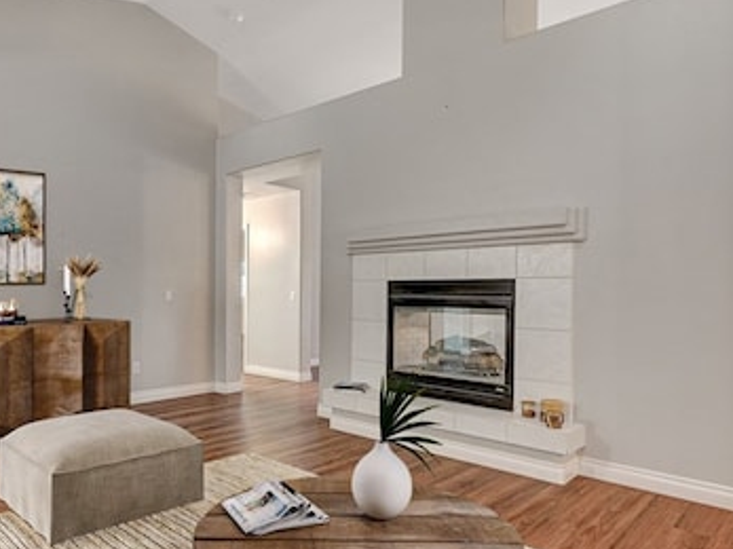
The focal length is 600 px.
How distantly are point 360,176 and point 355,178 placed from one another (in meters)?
0.05

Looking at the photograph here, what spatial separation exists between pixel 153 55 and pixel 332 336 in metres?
3.20

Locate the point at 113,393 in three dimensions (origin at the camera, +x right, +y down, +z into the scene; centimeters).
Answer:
(-199, 94, 438)

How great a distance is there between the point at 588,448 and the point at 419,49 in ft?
9.65

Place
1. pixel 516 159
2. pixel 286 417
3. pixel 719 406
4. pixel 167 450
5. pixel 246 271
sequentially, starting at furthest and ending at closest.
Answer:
1. pixel 246 271
2. pixel 286 417
3. pixel 516 159
4. pixel 719 406
5. pixel 167 450

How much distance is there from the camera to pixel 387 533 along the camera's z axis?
6.26ft

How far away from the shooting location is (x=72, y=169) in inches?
192

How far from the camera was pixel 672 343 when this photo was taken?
3645 mm

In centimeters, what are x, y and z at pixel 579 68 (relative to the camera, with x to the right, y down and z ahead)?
(121, -121, 396)

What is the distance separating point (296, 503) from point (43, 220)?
12.5ft

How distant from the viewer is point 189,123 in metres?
5.92

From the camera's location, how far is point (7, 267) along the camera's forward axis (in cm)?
438

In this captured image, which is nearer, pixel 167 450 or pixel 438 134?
pixel 167 450

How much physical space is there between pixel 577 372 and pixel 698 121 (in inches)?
59.1

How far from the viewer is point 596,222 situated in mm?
3891

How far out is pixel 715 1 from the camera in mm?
3600

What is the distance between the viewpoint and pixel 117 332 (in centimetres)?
444

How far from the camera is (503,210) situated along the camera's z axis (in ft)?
13.9

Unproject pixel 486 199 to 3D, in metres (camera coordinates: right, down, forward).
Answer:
(0.75, -0.49, 4.30)

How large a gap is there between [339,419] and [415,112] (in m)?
2.41

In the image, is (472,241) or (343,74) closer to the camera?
(472,241)

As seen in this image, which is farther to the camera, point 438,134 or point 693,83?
point 438,134

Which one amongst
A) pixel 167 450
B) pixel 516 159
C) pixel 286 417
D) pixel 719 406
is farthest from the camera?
pixel 286 417
